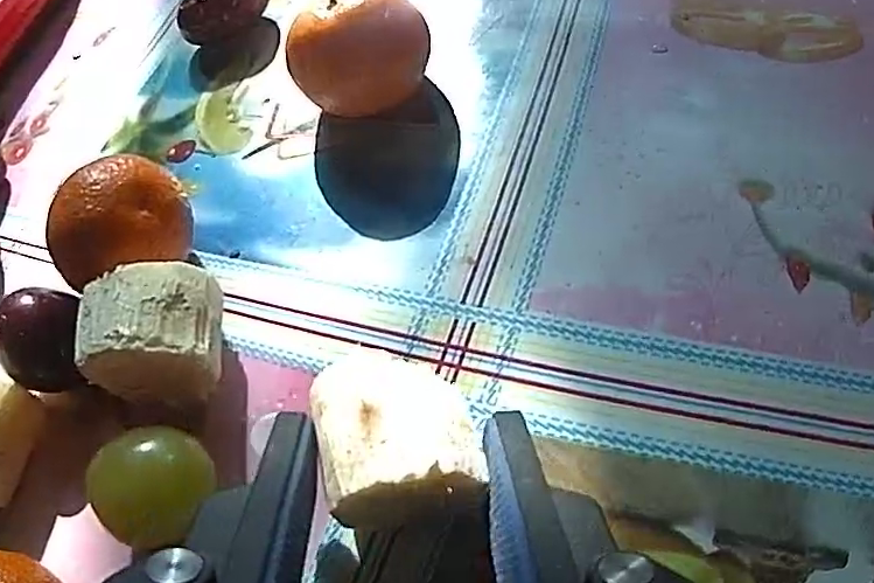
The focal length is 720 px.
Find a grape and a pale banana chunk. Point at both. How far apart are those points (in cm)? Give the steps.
Grape: at (146, 484), depth ≈ 12.2 cm
Pale banana chunk: at (399, 446), depth ≈ 10.9 cm
Difference across the image ≈ 4.8 cm
Depth difference = 12.2 - 10.9 = 1.3 cm
Total distance = sqrt(difference across the image^2 + depth difference^2) = sqrt(4.8^2 + 1.3^2) = 5.0 cm
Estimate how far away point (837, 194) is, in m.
0.135
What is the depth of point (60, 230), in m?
0.154
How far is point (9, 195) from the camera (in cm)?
21.7
